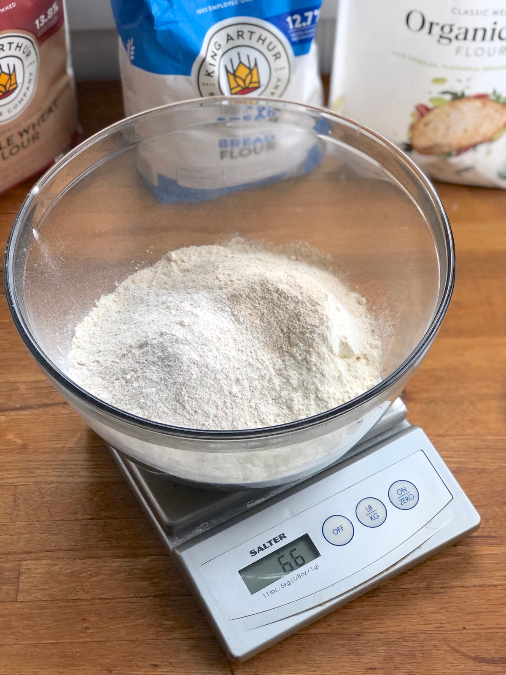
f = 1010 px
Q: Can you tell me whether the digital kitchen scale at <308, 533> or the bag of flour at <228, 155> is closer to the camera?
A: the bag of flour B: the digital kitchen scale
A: B
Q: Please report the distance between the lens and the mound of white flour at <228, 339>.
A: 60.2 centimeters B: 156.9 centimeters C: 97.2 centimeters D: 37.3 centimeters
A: A
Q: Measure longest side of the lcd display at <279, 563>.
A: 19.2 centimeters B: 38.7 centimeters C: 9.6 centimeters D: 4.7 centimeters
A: D
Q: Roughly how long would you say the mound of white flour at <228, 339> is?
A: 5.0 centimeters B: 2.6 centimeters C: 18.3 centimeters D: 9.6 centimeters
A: C
